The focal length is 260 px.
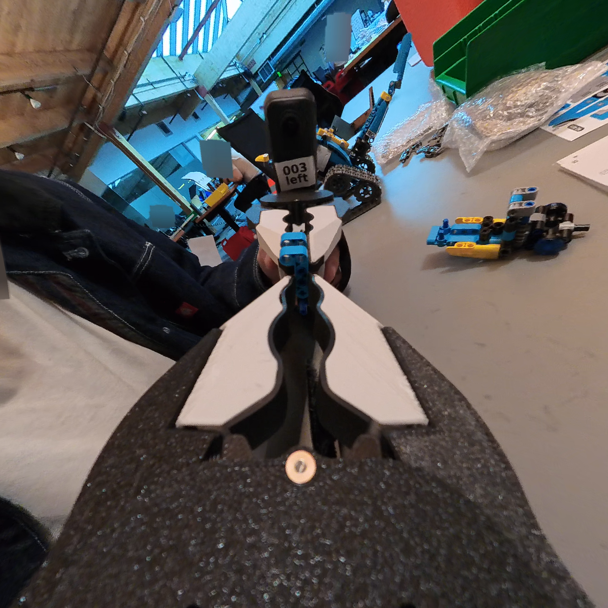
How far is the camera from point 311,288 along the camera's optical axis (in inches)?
4.89

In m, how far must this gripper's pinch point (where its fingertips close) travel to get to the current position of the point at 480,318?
0.143

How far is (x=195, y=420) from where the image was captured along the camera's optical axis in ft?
0.210

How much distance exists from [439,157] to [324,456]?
0.441 meters

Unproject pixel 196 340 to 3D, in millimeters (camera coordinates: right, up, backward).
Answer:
(-151, -51, -359)

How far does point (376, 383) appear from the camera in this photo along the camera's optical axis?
0.242 ft

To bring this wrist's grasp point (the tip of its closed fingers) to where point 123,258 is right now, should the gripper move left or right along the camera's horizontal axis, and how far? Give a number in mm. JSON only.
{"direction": "left", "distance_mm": 217}

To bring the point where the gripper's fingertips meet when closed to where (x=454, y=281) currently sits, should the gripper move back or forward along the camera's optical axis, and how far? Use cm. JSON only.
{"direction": "forward", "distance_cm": 7.7}

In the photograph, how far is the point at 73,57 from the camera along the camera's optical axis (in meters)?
3.643

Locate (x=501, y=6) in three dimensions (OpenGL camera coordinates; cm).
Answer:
(32.6, 49.2, -42.1)

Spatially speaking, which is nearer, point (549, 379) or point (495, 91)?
point (549, 379)

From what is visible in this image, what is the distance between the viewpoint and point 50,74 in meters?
3.371

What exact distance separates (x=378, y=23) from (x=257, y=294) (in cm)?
337.2

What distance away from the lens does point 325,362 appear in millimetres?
80

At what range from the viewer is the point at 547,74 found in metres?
0.266

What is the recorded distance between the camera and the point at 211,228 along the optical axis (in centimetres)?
435.2

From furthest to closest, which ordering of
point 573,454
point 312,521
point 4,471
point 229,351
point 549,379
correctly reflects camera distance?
point 4,471, point 549,379, point 573,454, point 229,351, point 312,521

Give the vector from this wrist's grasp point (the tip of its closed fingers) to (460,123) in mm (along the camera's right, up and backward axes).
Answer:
(203, 217, -176)

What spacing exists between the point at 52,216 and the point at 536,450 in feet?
1.423

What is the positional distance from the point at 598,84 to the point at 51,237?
0.602m

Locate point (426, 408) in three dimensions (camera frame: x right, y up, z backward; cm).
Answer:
(3.2, -2.7, -6.7)

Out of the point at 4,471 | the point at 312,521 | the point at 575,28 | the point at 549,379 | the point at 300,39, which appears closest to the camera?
the point at 312,521

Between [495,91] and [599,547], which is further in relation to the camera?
[495,91]

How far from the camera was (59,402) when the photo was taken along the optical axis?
0.225m

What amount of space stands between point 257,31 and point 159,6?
6.971ft

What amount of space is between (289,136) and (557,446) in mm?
284

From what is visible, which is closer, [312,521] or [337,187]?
[312,521]
